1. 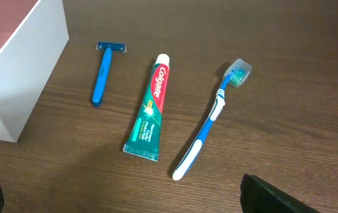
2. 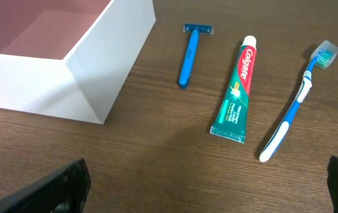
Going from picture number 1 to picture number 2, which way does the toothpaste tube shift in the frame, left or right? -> Right
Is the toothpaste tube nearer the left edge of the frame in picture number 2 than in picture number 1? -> No
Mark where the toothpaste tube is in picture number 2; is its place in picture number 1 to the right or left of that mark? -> Left
